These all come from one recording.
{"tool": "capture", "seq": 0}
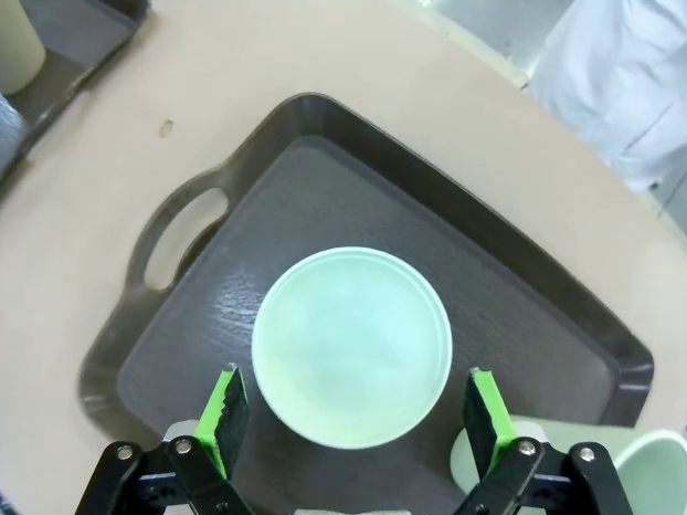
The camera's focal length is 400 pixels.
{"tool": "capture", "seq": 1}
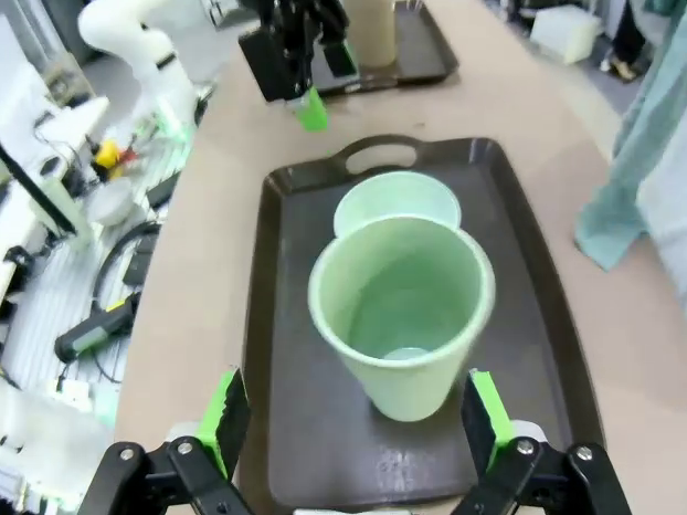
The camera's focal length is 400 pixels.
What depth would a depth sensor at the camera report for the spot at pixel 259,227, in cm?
about 41.9 cm
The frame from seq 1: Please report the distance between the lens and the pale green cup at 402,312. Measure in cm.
about 28.0 cm
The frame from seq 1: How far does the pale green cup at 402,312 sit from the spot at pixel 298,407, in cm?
about 12.6 cm
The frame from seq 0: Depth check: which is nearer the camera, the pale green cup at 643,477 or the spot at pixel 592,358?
the pale green cup at 643,477
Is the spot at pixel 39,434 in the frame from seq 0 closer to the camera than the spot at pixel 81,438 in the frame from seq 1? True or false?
true
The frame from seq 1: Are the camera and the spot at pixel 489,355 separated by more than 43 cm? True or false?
false
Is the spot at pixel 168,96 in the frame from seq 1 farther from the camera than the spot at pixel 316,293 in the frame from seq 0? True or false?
true
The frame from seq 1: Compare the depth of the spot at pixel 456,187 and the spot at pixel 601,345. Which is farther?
the spot at pixel 456,187
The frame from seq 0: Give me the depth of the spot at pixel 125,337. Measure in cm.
about 24.0 cm
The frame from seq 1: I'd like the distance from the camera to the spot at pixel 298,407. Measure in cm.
about 32.1 cm
